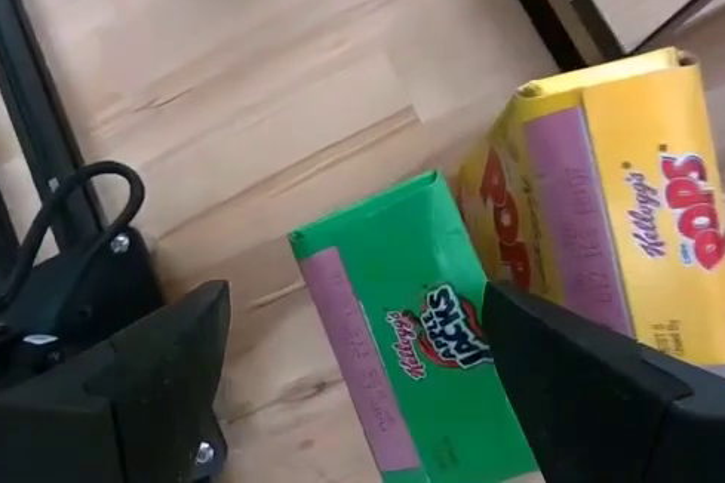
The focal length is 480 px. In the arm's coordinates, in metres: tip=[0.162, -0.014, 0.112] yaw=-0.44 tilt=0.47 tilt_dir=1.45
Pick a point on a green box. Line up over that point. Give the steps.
Green box: pixel (393, 274)
Spot straight below the gripper: (368, 298)
Gap right in the picture ≈ 0.006 m
Gap up in the picture ≈ 0.006 m
Picture right, in the arm's axes = (cos(yaw), sin(yaw)) = (cos(-0.44), sin(-0.44)) = (0.905, -0.426)
Picture up, in the arm's axes = (-sin(yaw), cos(yaw)) = (0.426, 0.905)
Move = gap right × picture right + gap up × picture up = 0.006 × (0.905, -0.426) + 0.006 × (0.426, 0.905) = (0.008, 0.003) m
Target = tip + move = (0.162, -0.014) + (0.008, 0.003) = (0.170, -0.011) m
Length of the move = √(0.008² + 0.003²) = 0.009 m
Lined up before moving (within 0.02 m)? 0.009 < 0.02, so yes
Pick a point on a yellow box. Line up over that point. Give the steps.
Yellow box: pixel (593, 200)
Spot straight below the gripper: (368, 298)
Gap right in the picture ≈ 0.052 m
Gap up in the picture ≈ 0.023 m
Picture right, in the arm's axes = (cos(yaw), sin(yaw)) = (cos(-0.44), sin(-0.44)) = (0.905, -0.426)
Picture up, in the arm's axes = (-sin(yaw), cos(yaw)) = (0.426, 0.905)
Move = gap right × picture right + gap up × picture up = 0.052 × (0.905, -0.426) + 0.023 × (0.426, 0.905) = (0.057, -0.001) m
Target = tip + move = (0.162, -0.014) + (0.057, -0.001) = (0.219, -0.015) m
Length of the move = √(0.057² + (-0.001)²) = 0.057 m
Lined up before moving (within 0.02 m)? 0.057 ≥ 0.02, so no
